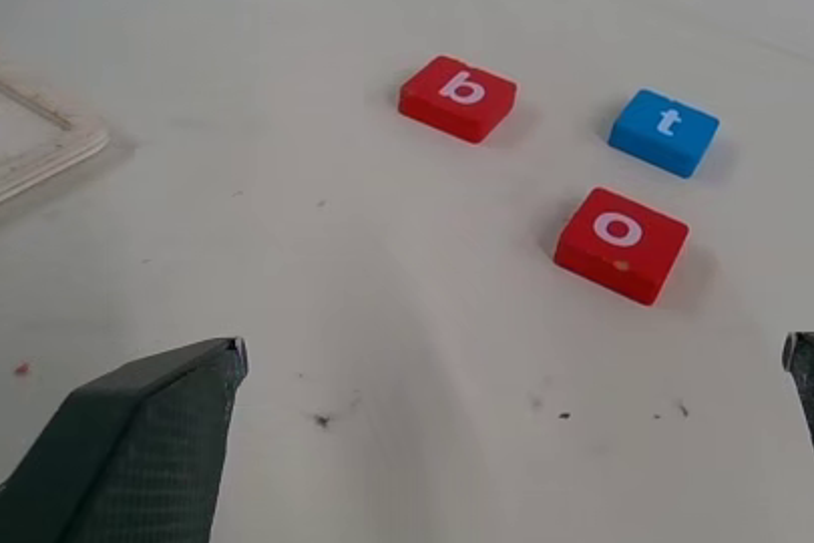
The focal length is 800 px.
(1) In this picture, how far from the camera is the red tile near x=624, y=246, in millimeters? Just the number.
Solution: 225
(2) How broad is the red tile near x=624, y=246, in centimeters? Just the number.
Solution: 3.1
